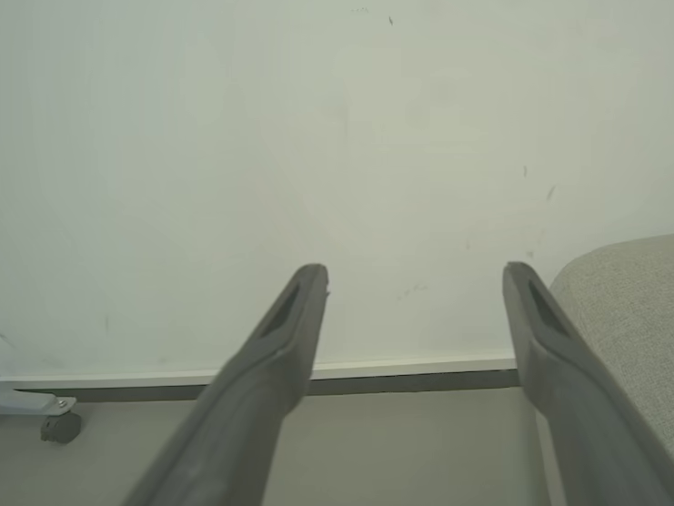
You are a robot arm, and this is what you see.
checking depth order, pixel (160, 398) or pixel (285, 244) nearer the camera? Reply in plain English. Pixel (285, 244) is in front.
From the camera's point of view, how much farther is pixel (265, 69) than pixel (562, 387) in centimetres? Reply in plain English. The gap is 51.4 cm.
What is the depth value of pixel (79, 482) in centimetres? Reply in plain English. Maybe 81.5 cm.
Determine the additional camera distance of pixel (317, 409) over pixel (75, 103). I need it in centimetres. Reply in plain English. Estimated 10.5 cm.
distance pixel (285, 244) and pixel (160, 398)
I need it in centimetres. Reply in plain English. Straight line: 45.1 cm.
